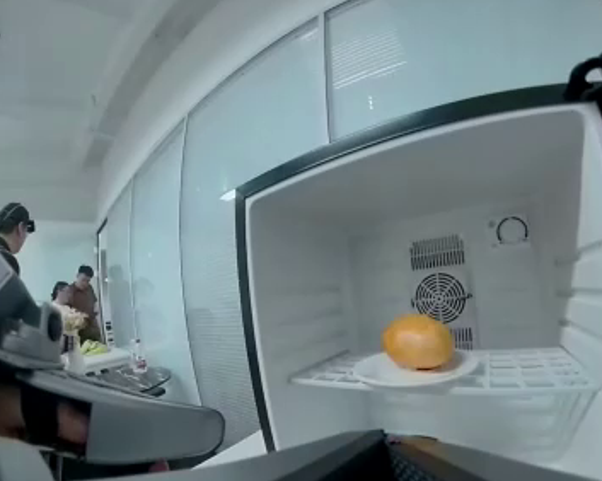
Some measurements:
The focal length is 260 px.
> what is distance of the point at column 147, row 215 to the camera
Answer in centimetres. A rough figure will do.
207
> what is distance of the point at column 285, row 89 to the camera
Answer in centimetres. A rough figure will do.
114
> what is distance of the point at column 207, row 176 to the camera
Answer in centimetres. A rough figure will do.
146
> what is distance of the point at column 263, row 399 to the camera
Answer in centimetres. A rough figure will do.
29
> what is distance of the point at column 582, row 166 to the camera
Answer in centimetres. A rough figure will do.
13
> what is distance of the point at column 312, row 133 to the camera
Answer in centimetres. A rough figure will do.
99
